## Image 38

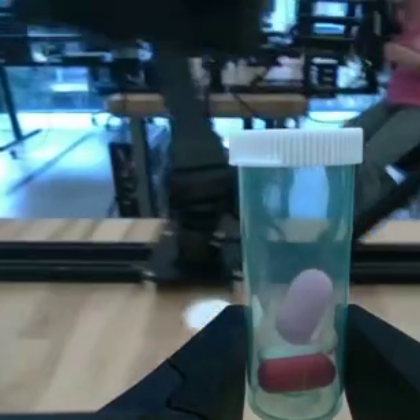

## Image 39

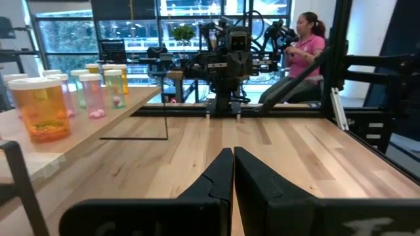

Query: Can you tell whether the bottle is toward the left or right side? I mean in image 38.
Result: right
